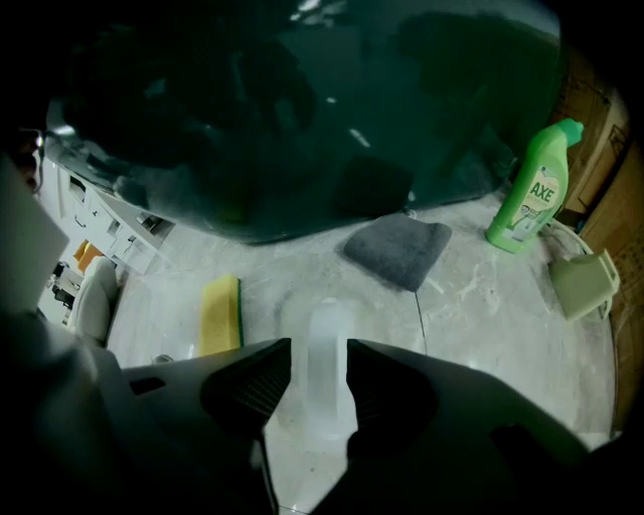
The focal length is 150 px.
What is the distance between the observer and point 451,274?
18.9cm

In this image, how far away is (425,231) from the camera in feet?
0.690

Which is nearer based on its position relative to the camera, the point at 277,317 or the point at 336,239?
the point at 277,317

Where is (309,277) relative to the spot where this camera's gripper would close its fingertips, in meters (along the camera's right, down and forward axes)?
(-0.014, -0.028, 0.131)

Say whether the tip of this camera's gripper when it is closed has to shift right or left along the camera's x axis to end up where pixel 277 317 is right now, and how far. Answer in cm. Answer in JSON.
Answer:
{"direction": "left", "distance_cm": 5.9}

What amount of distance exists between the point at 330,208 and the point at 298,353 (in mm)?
216

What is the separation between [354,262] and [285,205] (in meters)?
0.137

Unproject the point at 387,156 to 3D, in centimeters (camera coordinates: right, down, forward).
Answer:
(8.5, -13.7, 16.7)

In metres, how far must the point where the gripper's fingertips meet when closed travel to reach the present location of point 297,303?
0.115

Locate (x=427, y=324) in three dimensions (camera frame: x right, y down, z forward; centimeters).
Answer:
(13.5, 8.2, 16.5)

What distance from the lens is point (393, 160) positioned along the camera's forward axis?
173 millimetres

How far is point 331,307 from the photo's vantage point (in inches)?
8.08

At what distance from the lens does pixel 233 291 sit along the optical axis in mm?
220

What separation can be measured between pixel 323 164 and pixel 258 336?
25.0 centimetres

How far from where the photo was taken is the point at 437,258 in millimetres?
179

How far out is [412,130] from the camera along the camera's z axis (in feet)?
0.445

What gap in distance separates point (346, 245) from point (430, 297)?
0.143 meters

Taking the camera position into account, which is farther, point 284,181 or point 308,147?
point 284,181

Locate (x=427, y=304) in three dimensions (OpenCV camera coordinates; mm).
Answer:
(142, 59, 179)

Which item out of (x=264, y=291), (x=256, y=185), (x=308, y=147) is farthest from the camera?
(x=264, y=291)

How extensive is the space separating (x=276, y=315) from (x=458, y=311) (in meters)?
0.257

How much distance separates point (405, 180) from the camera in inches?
7.91

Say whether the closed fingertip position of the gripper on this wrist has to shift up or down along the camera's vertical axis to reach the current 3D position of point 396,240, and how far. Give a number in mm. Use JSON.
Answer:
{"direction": "up", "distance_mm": 83}

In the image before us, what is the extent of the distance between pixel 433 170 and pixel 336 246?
0.204 meters

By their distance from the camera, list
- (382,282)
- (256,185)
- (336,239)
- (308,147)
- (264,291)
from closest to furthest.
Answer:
1. (308,147)
2. (256,185)
3. (382,282)
4. (264,291)
5. (336,239)

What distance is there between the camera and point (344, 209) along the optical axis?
24.1cm

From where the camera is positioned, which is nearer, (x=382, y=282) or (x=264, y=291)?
(x=382, y=282)
